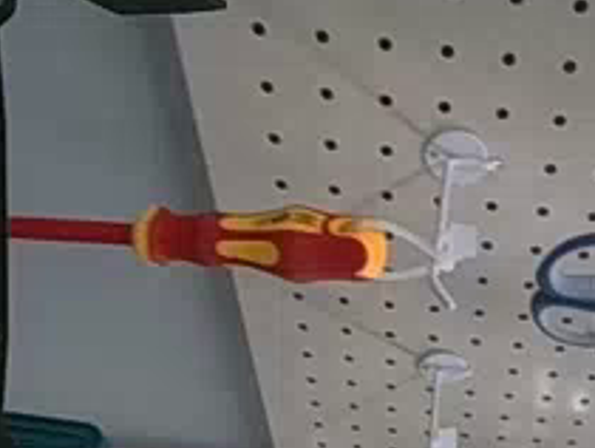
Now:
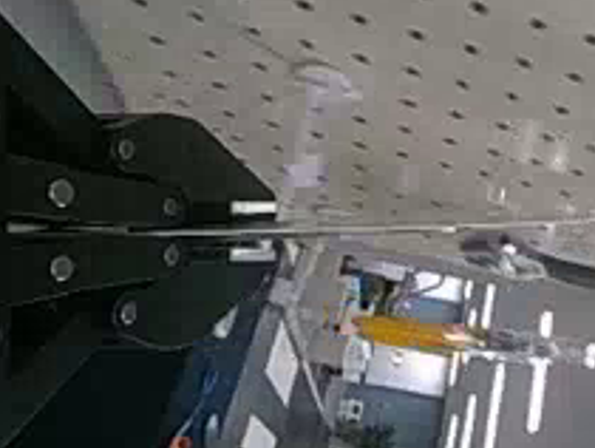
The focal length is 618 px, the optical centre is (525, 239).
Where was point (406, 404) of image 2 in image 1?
out of view
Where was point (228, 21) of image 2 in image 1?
[370, 329]
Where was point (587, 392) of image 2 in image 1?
out of view
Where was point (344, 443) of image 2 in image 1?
out of view
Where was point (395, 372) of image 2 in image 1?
out of view
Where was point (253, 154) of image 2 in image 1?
[367, 439]
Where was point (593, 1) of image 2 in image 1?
out of view
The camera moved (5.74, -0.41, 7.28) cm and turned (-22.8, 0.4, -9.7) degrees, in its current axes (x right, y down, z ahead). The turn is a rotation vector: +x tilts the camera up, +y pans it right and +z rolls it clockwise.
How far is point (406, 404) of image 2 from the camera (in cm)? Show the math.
Match in image 1: out of view, so can't triangulate
Depth ≈ 602.1 cm
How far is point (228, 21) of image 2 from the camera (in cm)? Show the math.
Match in image 1: (370, 329)
Lens distortion: small
Without the rotation = (370, 329) rotated by (22.8, -0.4, 9.7) degrees = (369, 51)
Shift in x = 369 - 228 = 141 px
Pixels from centre = 369 - 525 = -156 px
Depth = (focal length * move right - pixels from centre * move ahead) / shift = (618 * 5.74 - (-156) * 7.28) / 141 = (3547.32 - (-1135.68)) / 141 = 4683 / 141 = 33.2 cm
